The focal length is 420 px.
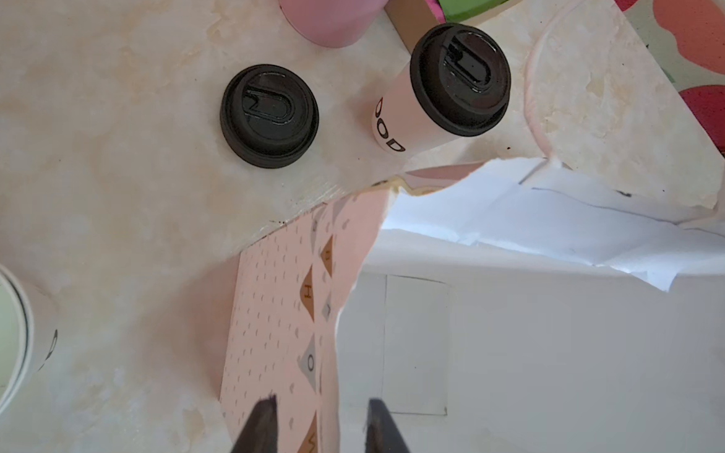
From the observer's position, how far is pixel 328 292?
0.128 meters

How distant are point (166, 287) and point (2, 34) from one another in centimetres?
23.1

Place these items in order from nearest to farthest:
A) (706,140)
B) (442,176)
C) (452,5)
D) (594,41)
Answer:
(442,176) → (452,5) → (594,41) → (706,140)

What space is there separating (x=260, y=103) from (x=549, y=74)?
38.7cm

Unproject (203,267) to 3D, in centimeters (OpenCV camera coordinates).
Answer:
(-13.3, 3.0, 33.7)

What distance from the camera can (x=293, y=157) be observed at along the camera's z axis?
0.366 m

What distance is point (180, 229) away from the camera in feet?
1.091

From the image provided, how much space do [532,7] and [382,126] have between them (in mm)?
313

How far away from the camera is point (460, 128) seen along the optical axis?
329 millimetres

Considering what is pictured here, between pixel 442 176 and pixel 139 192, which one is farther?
pixel 139 192

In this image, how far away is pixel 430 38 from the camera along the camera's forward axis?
32.6 centimetres

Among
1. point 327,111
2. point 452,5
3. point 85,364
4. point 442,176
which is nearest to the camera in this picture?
point 442,176

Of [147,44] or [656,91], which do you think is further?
[656,91]

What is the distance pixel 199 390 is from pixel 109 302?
0.094m

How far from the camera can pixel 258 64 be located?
38.0cm

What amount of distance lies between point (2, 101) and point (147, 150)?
0.364 ft

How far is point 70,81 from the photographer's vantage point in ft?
1.016

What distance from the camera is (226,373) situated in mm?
307

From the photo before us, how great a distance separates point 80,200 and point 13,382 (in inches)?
6.35

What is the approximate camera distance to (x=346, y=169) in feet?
1.324

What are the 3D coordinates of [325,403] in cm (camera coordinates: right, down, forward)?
(-1.1, 4.3, 11.4)

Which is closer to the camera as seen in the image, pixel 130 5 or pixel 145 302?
pixel 145 302

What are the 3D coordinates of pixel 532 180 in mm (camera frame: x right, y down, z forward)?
(56, -15, 145)
